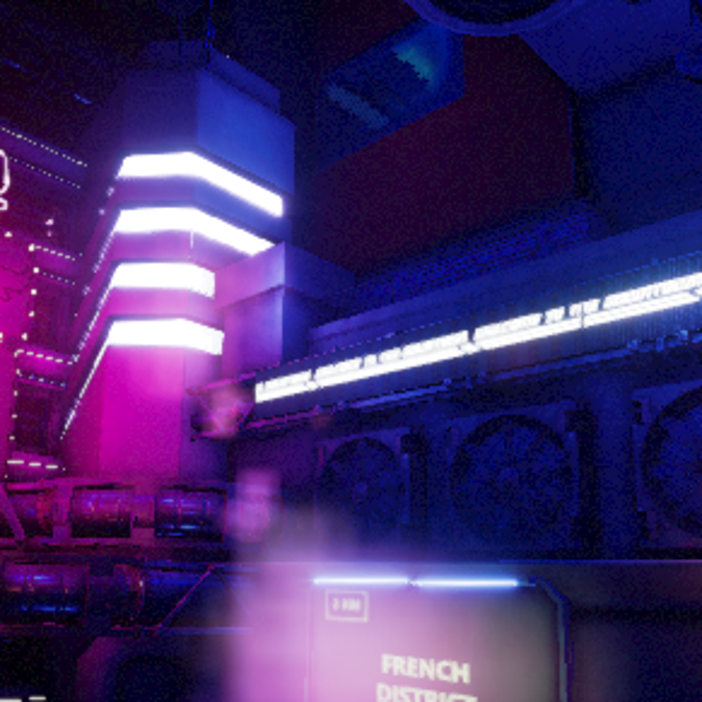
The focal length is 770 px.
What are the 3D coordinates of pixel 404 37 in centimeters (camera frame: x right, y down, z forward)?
(210, -1454, 3975)

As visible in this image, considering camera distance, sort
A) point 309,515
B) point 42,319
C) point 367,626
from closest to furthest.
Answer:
point 367,626, point 309,515, point 42,319

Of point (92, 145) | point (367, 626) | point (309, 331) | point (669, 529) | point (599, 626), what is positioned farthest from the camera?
point (92, 145)

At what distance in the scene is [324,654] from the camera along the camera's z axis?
21.2 m

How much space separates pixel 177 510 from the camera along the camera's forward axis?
926 inches

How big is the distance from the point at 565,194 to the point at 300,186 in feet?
60.0

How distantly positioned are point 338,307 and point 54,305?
12888 millimetres

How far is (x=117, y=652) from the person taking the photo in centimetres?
2347

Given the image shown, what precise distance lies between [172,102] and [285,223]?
7.29 m

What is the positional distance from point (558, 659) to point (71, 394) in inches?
904

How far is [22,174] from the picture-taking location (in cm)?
3352

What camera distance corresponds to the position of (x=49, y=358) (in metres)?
31.7

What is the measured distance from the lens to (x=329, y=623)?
21390 millimetres

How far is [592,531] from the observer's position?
69.7ft

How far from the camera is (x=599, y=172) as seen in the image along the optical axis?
32379mm

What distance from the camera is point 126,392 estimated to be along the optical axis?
30.4 metres

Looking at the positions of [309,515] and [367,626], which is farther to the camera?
[309,515]

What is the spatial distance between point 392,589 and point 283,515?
6.49m

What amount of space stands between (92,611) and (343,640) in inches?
275

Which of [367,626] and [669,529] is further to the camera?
[367,626]

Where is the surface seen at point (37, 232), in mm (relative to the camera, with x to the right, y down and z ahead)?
(-14232, -5226, 33979)

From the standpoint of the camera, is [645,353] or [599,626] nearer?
[599,626]

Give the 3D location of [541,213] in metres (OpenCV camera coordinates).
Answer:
(6.78, -4.84, 31.06)
